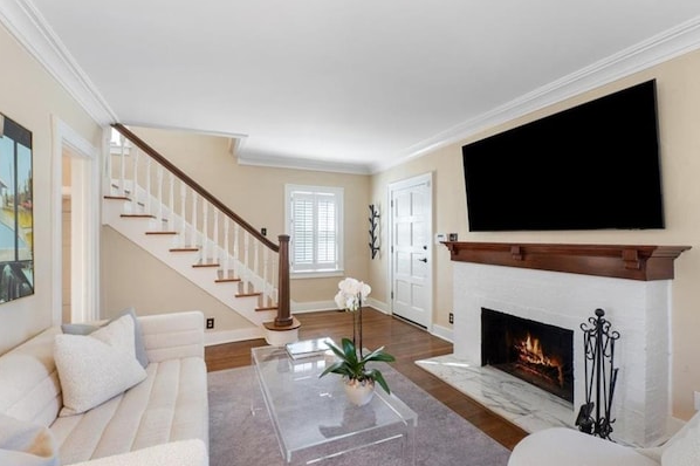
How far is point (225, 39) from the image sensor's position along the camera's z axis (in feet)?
6.78

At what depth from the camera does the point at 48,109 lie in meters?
2.22

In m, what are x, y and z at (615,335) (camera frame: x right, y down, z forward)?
(1.68, 0.65, 2.09)

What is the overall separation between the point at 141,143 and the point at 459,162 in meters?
3.59

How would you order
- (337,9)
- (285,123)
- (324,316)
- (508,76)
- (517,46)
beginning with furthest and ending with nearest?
(324,316) > (285,123) > (508,76) > (517,46) > (337,9)

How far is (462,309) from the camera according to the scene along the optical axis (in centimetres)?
335

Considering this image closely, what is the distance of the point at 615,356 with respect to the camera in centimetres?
212

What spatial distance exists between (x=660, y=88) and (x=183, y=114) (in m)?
3.83

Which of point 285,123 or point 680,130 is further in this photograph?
point 285,123

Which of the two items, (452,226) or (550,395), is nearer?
(550,395)

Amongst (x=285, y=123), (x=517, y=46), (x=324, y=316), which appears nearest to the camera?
(x=517, y=46)

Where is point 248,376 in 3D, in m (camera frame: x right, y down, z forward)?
(-0.89, 1.27, 2.94)

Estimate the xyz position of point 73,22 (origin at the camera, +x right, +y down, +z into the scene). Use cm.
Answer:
(-157, -119, 192)

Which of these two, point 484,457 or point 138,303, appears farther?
point 138,303

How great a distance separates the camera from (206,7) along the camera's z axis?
1.79m

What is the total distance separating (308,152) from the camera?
4770 mm

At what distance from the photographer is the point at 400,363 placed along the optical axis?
10.6 feet

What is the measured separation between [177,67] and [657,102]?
321 centimetres

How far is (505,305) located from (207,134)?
362 centimetres

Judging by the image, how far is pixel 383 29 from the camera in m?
1.95

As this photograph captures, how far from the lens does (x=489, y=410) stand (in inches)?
93.0

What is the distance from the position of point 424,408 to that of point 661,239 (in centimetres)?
192

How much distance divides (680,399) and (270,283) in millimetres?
3941
